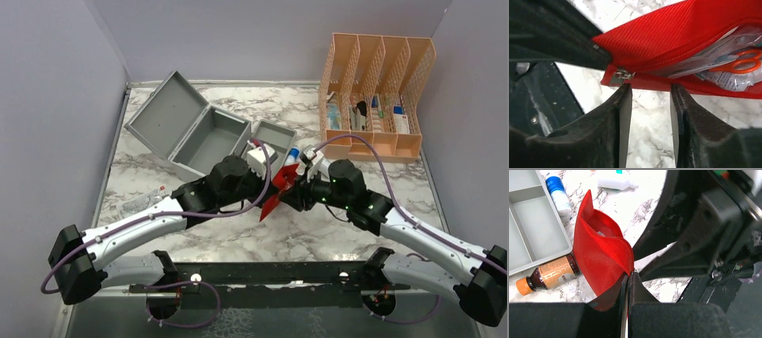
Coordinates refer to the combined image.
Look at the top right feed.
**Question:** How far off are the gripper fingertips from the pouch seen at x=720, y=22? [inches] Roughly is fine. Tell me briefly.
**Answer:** From the fingertips, the distance to the pouch seen at x=720, y=22 comes to 2 in.

